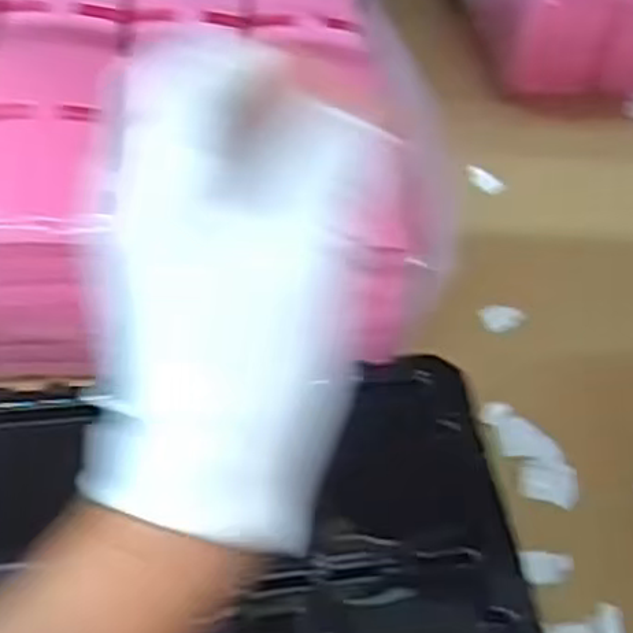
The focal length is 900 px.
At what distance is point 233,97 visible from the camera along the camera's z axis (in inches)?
9.55

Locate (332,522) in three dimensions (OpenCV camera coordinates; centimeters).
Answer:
(0.8, 10.4, 46.8)

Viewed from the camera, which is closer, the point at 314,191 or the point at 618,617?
the point at 314,191

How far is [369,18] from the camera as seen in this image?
58.6 centimetres

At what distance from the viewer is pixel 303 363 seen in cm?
24.2

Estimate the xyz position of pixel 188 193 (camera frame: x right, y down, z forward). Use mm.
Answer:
(-34, -32, 237)

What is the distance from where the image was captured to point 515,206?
0.71 metres

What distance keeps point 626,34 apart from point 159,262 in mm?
562

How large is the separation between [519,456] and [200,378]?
13.36 inches

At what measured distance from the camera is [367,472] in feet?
1.58

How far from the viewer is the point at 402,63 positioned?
0.56 metres

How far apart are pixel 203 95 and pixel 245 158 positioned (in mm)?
23

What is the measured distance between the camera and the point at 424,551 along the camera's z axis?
460mm

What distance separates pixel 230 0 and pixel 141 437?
1.389ft

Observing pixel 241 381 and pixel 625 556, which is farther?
pixel 625 556

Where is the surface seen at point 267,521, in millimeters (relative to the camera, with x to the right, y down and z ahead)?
(-12, 53, 241)

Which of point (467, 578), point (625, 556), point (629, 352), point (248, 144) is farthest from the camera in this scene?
point (629, 352)

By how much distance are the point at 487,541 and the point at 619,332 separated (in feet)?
0.77

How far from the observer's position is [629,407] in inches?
24.48

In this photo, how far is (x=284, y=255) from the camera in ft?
0.79

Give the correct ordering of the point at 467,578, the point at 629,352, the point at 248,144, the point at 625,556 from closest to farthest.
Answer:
the point at 248,144
the point at 467,578
the point at 625,556
the point at 629,352

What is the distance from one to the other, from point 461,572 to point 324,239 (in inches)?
10.39

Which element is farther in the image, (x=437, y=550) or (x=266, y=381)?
(x=437, y=550)
